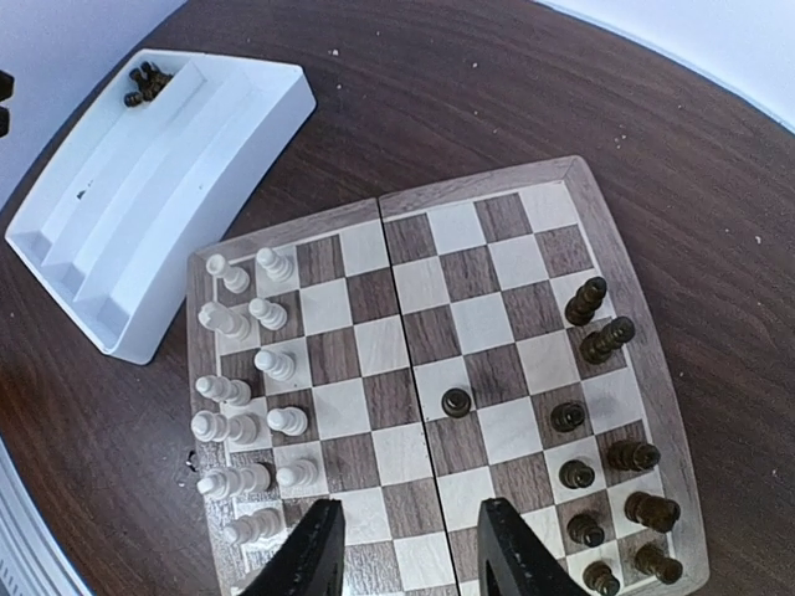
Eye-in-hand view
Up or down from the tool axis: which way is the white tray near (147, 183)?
It's up.
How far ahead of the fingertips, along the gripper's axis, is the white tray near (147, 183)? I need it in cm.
About 24.8 centimeters.
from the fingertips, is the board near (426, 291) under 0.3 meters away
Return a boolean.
true
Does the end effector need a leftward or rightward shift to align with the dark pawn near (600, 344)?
right
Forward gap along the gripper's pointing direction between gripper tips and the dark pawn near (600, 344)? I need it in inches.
Estimated 4.4 inches.
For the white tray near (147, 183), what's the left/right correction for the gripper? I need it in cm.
Should be 21.7 centimeters left.
